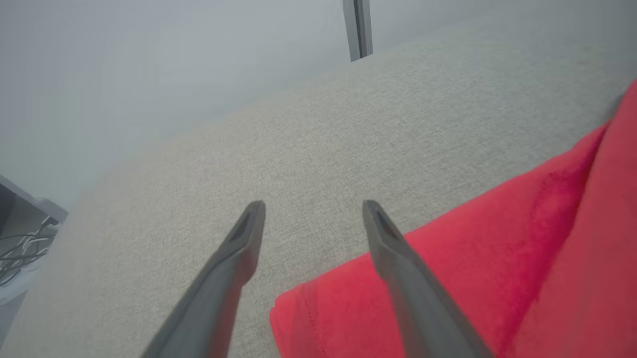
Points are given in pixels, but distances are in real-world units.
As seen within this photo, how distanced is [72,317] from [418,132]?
33.3 cm

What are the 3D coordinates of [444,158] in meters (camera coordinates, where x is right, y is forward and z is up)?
(0.099, 0.191, 0.025)

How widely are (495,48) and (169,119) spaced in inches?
26.81

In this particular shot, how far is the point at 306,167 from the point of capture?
223mm

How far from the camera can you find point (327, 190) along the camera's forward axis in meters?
0.200

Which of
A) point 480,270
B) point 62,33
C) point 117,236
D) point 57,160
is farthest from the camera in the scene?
point 57,160

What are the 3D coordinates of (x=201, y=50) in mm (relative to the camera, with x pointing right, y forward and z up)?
(-266, 544, 319)

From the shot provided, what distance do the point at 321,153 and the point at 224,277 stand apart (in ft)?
0.576

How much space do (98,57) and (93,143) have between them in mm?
219

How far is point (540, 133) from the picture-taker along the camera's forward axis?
18.3 cm

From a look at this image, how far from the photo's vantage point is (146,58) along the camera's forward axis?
52.2 cm

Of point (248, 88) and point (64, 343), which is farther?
point (248, 88)

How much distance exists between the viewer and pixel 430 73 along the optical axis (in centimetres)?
27.6

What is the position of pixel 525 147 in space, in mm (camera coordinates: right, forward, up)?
(156, 179, 32)

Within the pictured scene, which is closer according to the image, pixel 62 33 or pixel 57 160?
pixel 62 33

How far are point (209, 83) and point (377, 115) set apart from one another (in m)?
0.512

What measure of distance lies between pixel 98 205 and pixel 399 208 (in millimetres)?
355

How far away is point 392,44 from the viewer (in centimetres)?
66.3

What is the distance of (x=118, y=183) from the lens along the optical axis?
314 millimetres

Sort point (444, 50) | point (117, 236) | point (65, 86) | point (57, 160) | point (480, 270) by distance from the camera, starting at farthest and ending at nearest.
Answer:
point (57, 160) > point (65, 86) > point (444, 50) > point (117, 236) > point (480, 270)

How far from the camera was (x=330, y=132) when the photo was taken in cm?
24.9

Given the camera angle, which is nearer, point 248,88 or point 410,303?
point 410,303

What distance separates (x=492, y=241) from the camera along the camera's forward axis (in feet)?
0.431
